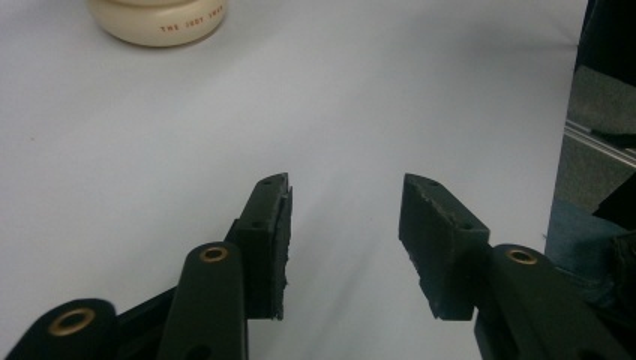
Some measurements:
Tell me the distance from the viewpoint to the cream pot at (159, 21).
~0.222 metres
Depth to the surface at (525, 96), please.
~0.270 metres
distance from camera to the surface at (80, 246)?
~0.162 metres
what depth is the surface at (431, 87) at
~0.261 metres
What depth would a depth sensor at the camera report for the surface at (206, 165)?
~0.195 metres
Give me the depth of the surface at (554, 246).
~0.294 metres
What's the 3D distance the surface at (525, 96) to the cream pot at (159, 21)?
~0.290 metres
Kindly provide the distance between the surface at (554, 174) and the surface at (80, 246).
~0.296 metres
